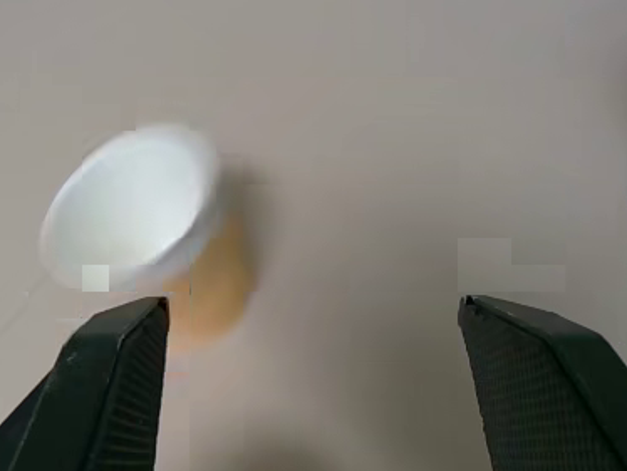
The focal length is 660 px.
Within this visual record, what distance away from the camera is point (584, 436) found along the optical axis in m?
0.069

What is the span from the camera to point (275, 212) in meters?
0.350

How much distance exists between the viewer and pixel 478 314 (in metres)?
0.103

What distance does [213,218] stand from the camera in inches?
10.22

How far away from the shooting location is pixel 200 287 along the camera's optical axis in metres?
0.280

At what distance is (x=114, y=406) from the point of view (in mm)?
67

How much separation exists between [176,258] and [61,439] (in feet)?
0.646

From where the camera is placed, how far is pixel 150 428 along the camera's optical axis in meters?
0.083

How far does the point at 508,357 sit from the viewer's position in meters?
0.089

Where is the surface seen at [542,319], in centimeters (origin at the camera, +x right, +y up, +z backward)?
(2.9, -1.1, -8.8)

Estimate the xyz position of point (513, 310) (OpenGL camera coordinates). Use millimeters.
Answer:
(28, -11, -94)

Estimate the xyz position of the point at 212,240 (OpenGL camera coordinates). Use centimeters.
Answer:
(-4.1, -0.2, -26.2)

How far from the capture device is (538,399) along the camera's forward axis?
0.259 ft

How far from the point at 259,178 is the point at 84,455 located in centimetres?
30.9
